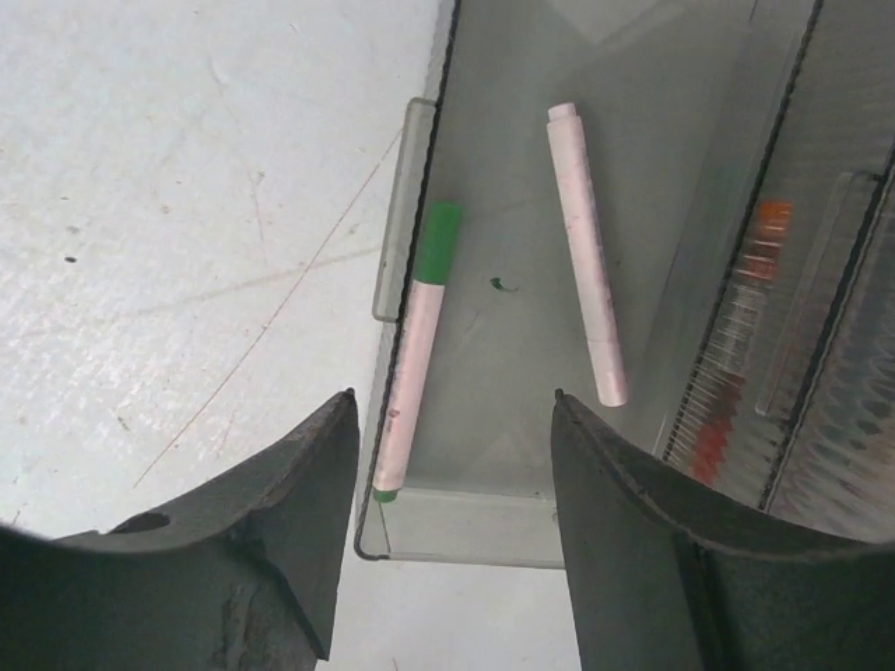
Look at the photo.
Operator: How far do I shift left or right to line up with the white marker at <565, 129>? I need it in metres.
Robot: right 0.042 meters
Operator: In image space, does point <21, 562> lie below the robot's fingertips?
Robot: yes
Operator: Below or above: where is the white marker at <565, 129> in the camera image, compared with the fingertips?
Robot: above
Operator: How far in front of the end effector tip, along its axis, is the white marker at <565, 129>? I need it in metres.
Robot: about 0.123 meters
